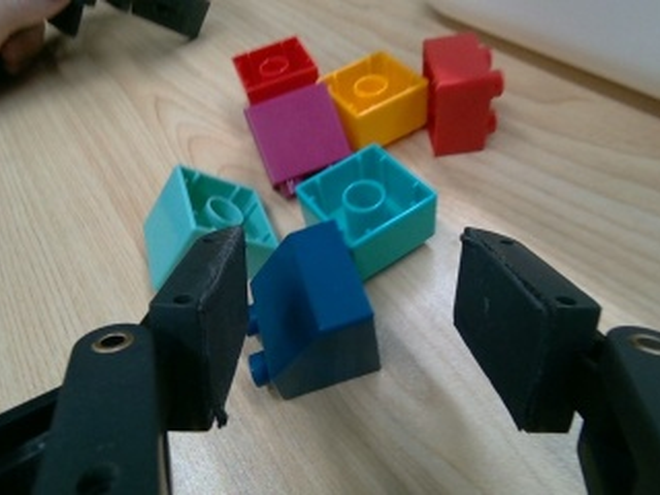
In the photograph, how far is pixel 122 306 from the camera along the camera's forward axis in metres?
0.152

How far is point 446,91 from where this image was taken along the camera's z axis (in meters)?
0.151

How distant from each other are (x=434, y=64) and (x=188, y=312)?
12.9 centimetres

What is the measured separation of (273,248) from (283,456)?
61 mm

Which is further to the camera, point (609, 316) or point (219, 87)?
point (219, 87)

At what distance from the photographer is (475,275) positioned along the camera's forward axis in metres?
0.094

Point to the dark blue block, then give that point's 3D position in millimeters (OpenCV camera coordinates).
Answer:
(314, 310), at (-4, 15, 104)

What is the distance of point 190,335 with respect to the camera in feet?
0.230

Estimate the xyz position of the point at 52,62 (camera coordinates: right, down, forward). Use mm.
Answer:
(-177, -118, 279)

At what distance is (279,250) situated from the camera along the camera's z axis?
0.116 meters

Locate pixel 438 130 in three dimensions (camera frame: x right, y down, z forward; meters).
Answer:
(0.039, -0.042, 0.163)

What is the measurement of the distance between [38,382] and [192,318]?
0.342ft

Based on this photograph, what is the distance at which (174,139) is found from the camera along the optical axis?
0.682 ft

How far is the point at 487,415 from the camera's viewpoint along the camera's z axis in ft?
0.374

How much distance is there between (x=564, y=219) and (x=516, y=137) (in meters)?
0.043

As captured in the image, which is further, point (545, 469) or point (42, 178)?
point (42, 178)

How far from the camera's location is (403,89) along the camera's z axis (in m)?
0.176

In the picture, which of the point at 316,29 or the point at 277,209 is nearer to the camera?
the point at 277,209
